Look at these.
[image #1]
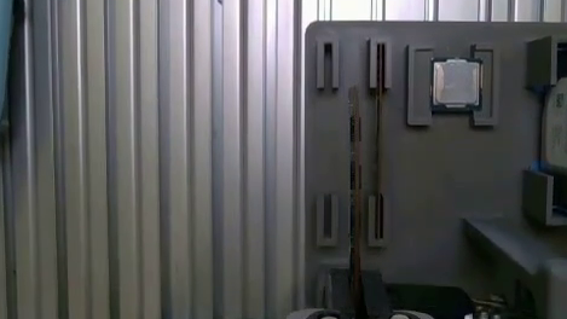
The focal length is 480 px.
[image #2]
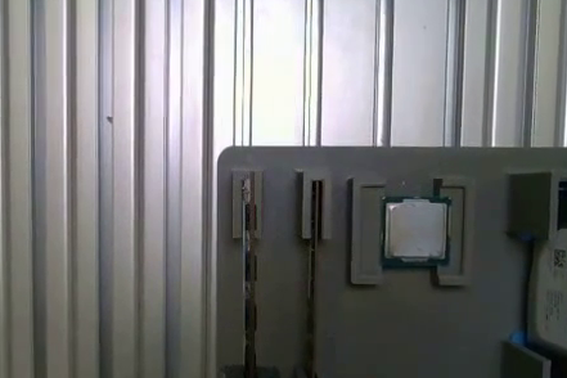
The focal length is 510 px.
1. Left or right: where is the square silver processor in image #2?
right
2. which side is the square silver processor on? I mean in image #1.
right
